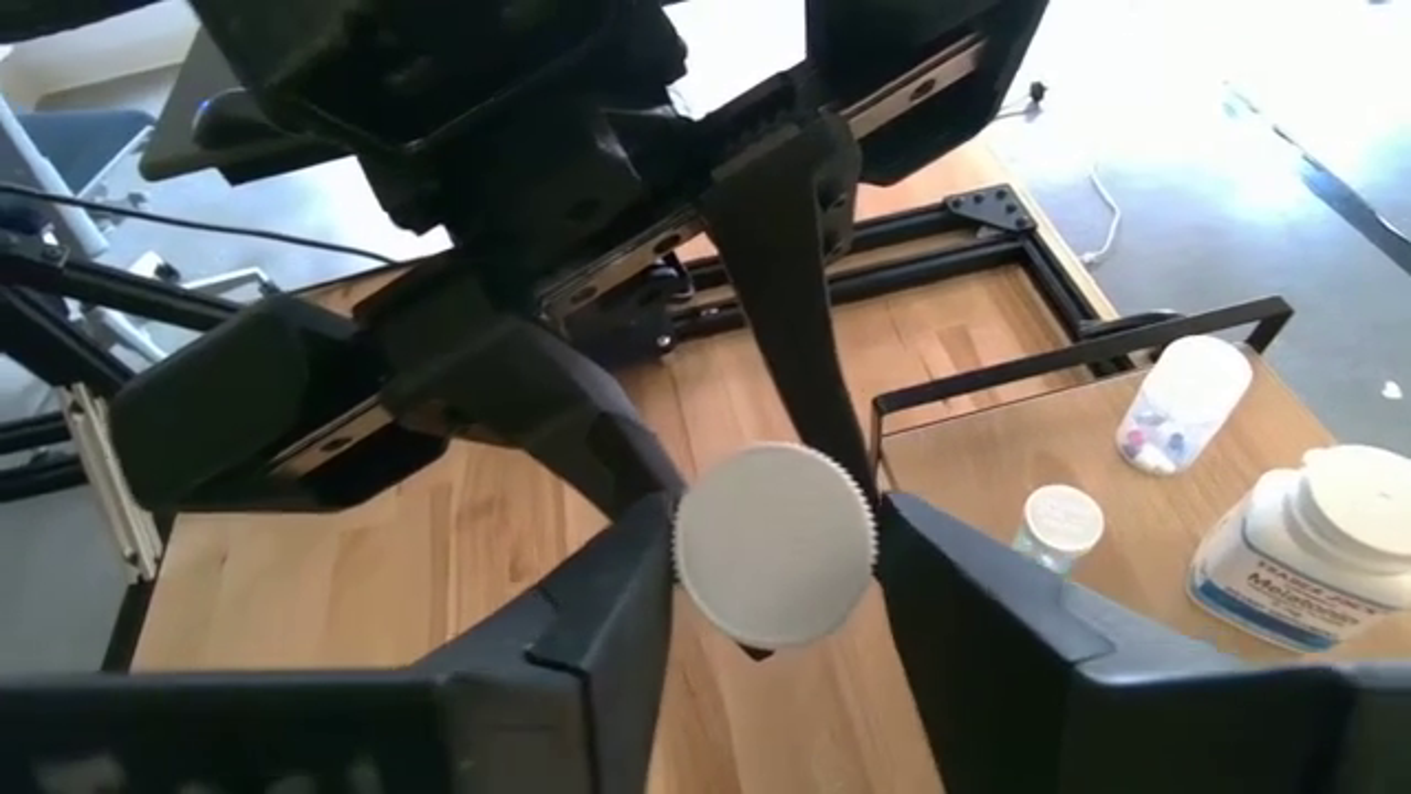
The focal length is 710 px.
Between the large white bottle and the white cap, the one that comes first in depth is the white cap.
The span of the white cap from edge to edge is 1.1 inches.
The distance separating the large white bottle at x=1326, y=541 and the white cap at x=772, y=548 is roughly 8.7 inches.
